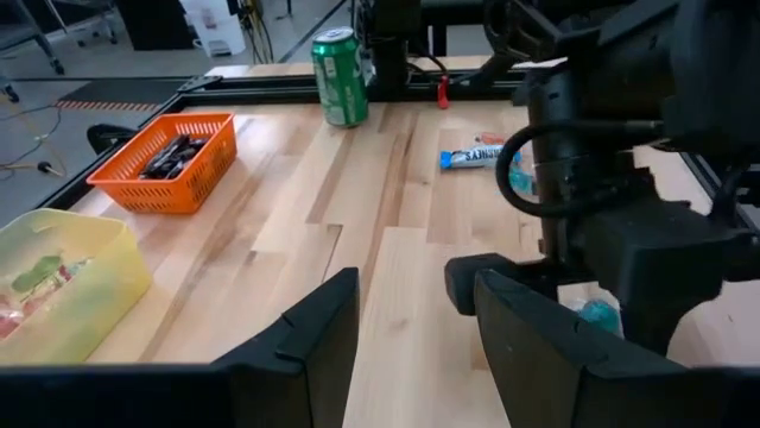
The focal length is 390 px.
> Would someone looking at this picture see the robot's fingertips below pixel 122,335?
No.
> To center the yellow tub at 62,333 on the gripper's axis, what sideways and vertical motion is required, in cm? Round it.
The in-plane displacement from the gripper axis to the yellow tub at 62,333 amounts to 25 cm left and 13 cm down.
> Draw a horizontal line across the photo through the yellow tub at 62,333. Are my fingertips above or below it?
In the photo, the fingertips are above the yellow tub at 62,333.
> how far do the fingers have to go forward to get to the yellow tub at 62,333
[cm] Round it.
The remaining forward travel before the fingers are even with the yellow tub at 62,333 is 14 cm.
